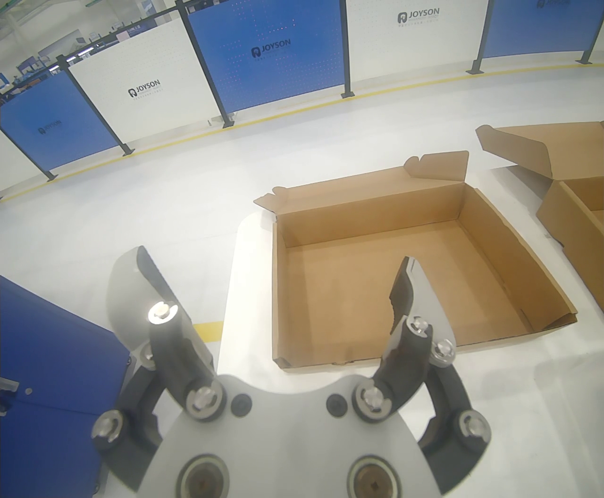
Which is closer to the camera if you compare point 260,62 and point 469,262? Point 469,262
How much distance lies between point 448,244 and point 416,433, point to point? 10 inches
What's the distance from my viewpoint to point 159,159? 106 inches
Given point 432,62 and point 292,422, return the one closer to the camera. Point 292,422
